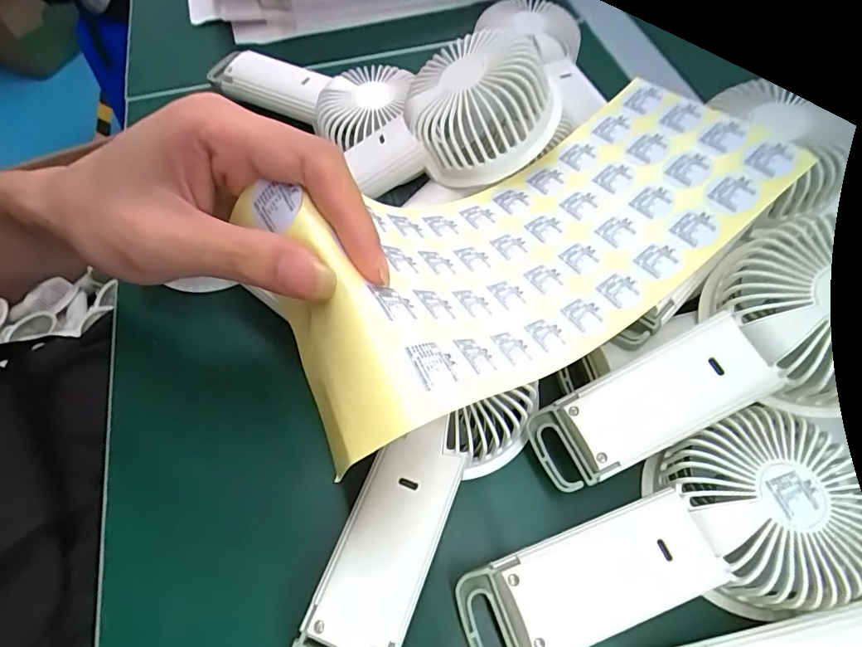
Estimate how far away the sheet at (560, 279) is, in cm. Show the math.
Edge pixels: (302, 371), (813, 156)
True size ≈ 25.1 cm
Apparent size = √((813 − 302)² + (371 − 156)²) = 554 px
Focal length ≈ 480 px
Depth = focal length × true size ÷ apparent size = 480 × 25.1 ÷ 554 = 21.7 cm
